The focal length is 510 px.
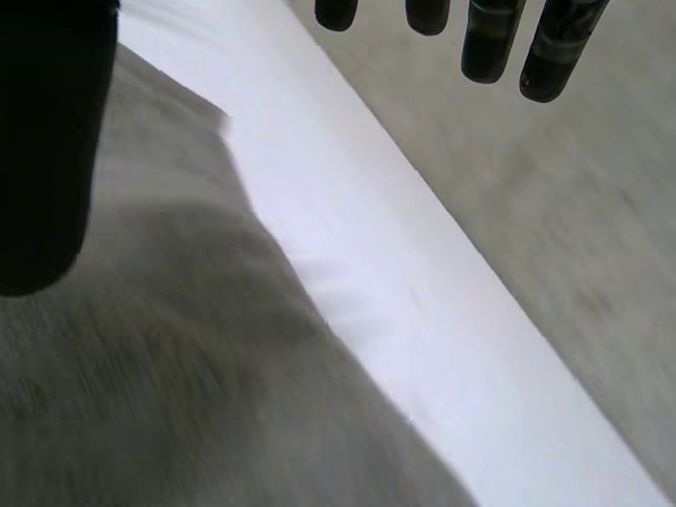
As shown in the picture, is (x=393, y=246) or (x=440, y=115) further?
(x=440, y=115)

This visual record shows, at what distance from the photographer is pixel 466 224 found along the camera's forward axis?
0.663 meters

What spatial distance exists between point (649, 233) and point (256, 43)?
0.508 meters

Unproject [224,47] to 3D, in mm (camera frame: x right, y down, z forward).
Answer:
(-130, -236, 569)

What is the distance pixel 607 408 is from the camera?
585 millimetres

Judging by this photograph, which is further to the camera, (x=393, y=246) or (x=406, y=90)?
(x=406, y=90)

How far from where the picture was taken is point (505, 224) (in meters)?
0.638

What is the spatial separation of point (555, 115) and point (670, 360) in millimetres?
295

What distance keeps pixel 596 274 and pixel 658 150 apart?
0.486 feet

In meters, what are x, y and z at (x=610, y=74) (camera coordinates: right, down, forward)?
(0.303, -0.199, 0.566)

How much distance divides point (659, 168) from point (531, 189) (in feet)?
0.434

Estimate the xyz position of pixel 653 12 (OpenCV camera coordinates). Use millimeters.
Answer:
(337, -258, 541)

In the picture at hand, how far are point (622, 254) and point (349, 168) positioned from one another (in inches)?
12.39

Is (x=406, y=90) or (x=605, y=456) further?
(x=406, y=90)

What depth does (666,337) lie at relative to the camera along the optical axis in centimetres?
55.2

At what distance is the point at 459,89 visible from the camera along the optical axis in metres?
0.661

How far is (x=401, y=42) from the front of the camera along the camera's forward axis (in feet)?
2.306

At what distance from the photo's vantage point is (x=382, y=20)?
71.7 centimetres

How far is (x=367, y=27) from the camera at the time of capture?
28.75 inches

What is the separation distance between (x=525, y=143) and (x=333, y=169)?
0.817 ft

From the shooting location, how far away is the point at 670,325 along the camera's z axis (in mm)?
550
